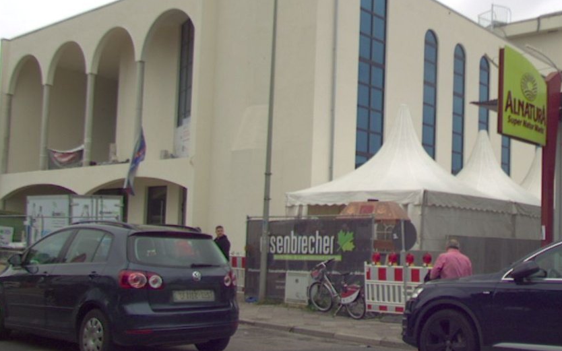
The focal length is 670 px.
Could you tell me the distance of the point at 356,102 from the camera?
24865 millimetres

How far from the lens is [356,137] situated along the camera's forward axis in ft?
80.4

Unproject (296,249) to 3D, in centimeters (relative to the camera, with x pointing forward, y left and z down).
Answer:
(1526, -37, 164)

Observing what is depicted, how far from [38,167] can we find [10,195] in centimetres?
332

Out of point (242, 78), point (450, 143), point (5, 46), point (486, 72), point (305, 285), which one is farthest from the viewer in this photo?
point (5, 46)

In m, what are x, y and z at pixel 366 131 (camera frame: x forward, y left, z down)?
(25.37, -3.27, -1.63)

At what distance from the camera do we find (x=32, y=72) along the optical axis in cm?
4060

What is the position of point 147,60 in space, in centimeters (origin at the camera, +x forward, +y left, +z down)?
(3291, 610, -520)

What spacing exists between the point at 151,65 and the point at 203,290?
26.7m

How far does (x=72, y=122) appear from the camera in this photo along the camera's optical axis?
138ft

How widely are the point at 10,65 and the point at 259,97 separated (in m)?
20.4

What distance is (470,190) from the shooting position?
19.3m

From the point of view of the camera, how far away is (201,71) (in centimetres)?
2693

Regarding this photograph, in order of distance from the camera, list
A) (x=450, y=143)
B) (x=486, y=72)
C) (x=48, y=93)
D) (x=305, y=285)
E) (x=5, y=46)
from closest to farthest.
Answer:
(x=305, y=285)
(x=450, y=143)
(x=486, y=72)
(x=48, y=93)
(x=5, y=46)

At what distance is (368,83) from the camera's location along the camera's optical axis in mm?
25461

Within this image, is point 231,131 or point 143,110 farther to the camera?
point 143,110

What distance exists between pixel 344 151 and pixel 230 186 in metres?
4.31

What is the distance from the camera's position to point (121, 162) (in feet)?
112

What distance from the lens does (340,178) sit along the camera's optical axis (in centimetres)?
2400

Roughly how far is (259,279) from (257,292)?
0.21 m

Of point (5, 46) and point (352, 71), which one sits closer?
point (352, 71)

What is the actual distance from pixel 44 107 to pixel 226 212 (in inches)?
593

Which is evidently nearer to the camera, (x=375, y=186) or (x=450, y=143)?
(x=375, y=186)
